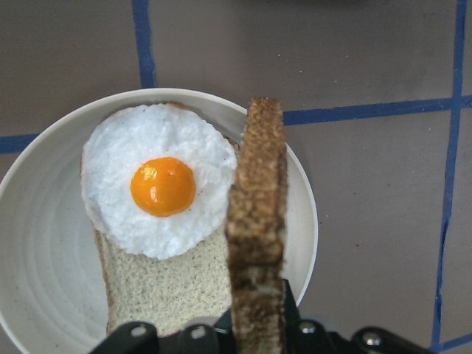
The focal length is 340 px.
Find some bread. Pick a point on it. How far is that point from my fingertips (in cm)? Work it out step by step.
Where the fingertips would meet: at (263, 302), depth: about 16.0 cm
Bread: at (254, 230), depth: about 8.1 cm
Ahead = object depth - fingertip depth = 8.1 - 16.0 = -7.9 cm
Right of the fingertips: about -0.7 cm
Down from the fingertips: about -4.7 cm
Distance = sqrt(ahead^2 + right^2 + down^2) = sqrt((-7.9)^2 + (-0.7)^2 + (-4.7)^2) = 9.2 cm
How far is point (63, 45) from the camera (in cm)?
19.5
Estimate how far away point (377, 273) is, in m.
0.29
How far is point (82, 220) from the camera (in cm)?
20.9
